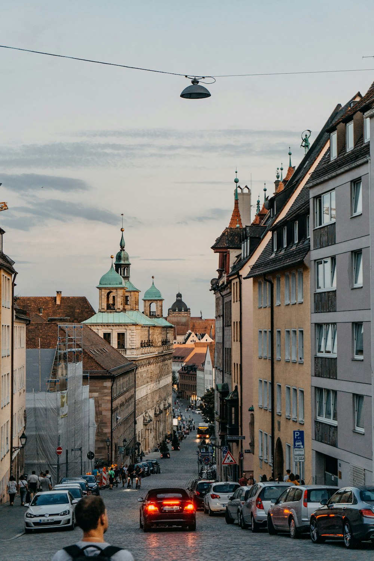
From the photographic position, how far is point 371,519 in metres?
16.7

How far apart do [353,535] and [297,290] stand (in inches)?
778

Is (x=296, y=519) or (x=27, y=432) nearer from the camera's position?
(x=296, y=519)

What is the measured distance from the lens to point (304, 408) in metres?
34.9

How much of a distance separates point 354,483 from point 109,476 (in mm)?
39019

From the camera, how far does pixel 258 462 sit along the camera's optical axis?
45.8 metres

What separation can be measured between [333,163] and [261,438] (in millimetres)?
19126

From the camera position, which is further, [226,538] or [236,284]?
[236,284]

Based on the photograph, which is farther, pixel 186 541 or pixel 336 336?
pixel 336 336

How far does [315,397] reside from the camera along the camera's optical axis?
33.2 meters

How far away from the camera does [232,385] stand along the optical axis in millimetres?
58781

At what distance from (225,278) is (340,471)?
3604 cm

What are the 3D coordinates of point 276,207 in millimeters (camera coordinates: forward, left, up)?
(46406, -4759, 3881)

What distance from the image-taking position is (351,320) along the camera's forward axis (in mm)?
28656

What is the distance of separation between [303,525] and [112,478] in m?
45.7

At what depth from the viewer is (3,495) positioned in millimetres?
42406

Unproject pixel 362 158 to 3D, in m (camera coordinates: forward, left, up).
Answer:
(27.14, -5.48, 3.82)

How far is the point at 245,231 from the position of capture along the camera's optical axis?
5222cm

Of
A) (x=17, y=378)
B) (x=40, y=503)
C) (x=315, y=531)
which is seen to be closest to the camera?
(x=315, y=531)

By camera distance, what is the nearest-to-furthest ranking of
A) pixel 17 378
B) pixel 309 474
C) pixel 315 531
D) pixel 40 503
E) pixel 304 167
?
pixel 315 531, pixel 40 503, pixel 309 474, pixel 304 167, pixel 17 378

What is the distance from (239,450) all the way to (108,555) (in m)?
49.4

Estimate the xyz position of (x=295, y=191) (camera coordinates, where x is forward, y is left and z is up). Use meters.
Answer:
(43.25, -5.38, 4.42)

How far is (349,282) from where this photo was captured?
28812 mm
